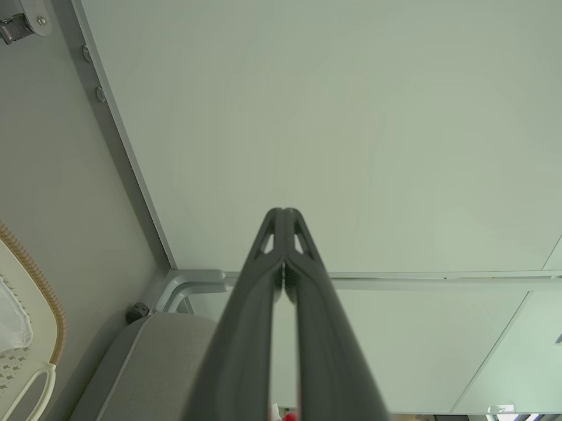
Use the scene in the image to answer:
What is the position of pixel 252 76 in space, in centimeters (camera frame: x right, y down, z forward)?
(-6.1, -29.4, 62.6)

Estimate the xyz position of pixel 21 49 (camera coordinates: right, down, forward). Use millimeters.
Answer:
(-461, -289, 477)

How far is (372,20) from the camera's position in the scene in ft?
1.830

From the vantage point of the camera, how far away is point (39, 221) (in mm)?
532

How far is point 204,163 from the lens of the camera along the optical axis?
732 millimetres

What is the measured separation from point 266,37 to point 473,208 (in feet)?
2.093

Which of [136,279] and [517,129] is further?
[136,279]

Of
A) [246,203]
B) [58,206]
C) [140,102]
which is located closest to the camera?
[58,206]

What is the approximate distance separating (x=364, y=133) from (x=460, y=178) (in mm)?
258

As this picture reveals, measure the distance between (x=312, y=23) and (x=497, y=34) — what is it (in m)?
0.356

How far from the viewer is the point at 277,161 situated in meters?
0.723

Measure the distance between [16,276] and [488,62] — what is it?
888 mm

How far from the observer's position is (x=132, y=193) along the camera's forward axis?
774 mm

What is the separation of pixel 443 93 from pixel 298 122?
1.022 ft

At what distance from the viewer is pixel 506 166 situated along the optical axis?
0.651m

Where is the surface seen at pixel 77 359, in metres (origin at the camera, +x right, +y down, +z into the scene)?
(-0.466, 0.342, 0.606)

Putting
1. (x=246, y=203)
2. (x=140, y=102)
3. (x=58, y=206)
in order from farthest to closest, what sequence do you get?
(x=246, y=203), (x=140, y=102), (x=58, y=206)

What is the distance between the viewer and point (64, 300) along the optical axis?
1.916 ft

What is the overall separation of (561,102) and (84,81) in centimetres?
101.3

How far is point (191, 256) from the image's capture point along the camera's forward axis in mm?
894

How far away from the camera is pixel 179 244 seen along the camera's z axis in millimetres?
867

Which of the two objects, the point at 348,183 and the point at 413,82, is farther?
the point at 348,183

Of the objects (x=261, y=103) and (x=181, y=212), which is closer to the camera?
(x=261, y=103)
